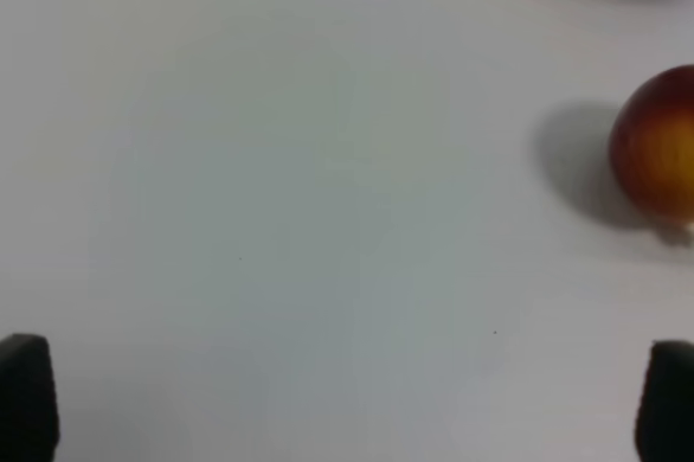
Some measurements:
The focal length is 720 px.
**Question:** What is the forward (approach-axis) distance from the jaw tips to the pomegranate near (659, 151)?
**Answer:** About 23 centimeters.

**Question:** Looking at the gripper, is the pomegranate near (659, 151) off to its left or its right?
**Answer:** Right.

